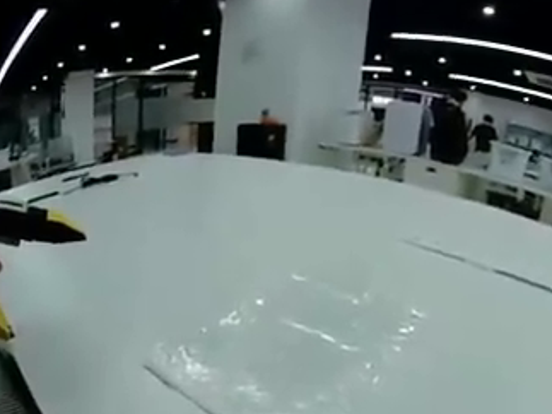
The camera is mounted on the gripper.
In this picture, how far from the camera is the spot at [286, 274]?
It's roughly 46.0cm from the lens.
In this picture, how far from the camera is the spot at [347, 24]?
It's roughly 317.1cm from the lens.
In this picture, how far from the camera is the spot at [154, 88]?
It's roughly 572.9cm from the lens.
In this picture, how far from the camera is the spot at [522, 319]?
It's roughly 36.0cm from the lens.
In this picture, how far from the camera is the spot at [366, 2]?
It's roughly 326.6cm from the lens.
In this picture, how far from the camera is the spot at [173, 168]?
It's roughly 138.7cm from the lens.
